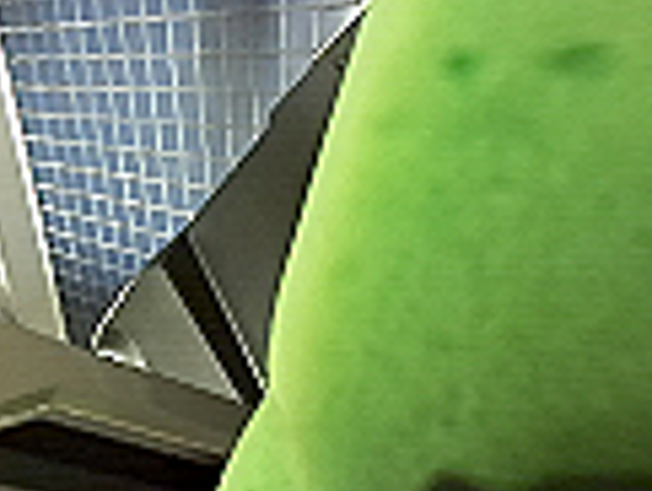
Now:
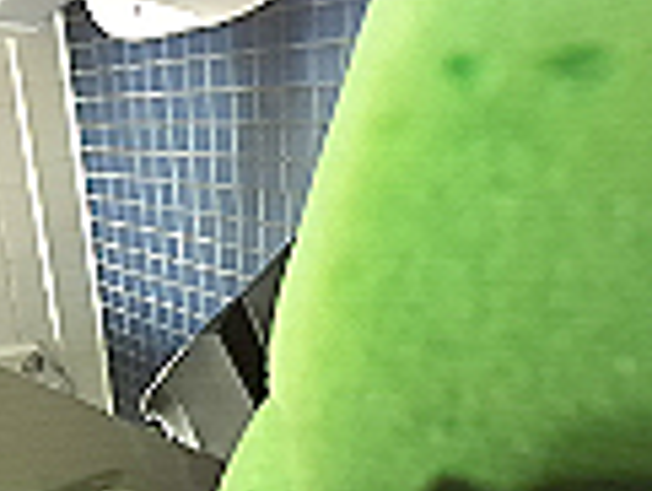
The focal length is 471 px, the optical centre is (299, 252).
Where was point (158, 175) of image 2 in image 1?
[98, 112]
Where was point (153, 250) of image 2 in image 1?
[96, 191]
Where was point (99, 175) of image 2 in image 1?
[34, 115]
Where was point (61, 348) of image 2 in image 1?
[11, 297]
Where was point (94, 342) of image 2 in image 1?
[45, 289]
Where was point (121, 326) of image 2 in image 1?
[73, 272]
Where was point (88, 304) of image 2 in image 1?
[35, 251]
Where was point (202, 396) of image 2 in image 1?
[151, 329]
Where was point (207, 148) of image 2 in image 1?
[146, 83]
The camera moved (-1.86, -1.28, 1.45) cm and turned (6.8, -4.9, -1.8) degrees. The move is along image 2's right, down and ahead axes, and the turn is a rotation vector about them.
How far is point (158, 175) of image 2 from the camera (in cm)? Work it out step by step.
In image 1: (98, 112)
Lens distortion: small
With the camera's turn undone = (98, 112) rotated by (-6.8, 4.9, 1.8) degrees = (152, 169)
Parallax in x = 152 − 158 = -6 px, too small to triangulate
Depth ≈ 91.9 cm
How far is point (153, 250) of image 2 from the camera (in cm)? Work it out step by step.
In image 1: (96, 191)
Lens distortion: small
With the camera's turn undone = (96, 191) rotated by (-6.8, 4.9, 1.8) degrees = (145, 243)
Parallax in x = 145 − 153 = -8 px, too small to triangulate
Depth ≈ 98.2 cm
